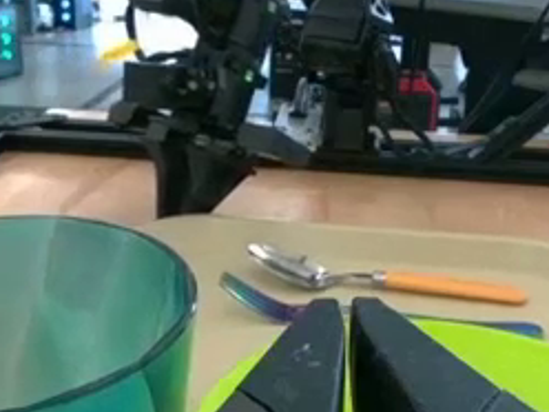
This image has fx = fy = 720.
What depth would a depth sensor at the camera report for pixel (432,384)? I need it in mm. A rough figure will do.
Roughly 77mm

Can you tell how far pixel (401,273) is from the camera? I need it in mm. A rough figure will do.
Roughly 512mm

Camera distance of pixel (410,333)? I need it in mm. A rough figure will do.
Roughly 91mm

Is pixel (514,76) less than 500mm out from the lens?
No

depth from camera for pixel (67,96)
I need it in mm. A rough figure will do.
Roughly 3888mm

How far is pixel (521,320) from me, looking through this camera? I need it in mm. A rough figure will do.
Roughly 474mm

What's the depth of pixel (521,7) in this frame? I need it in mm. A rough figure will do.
Roughly 903mm

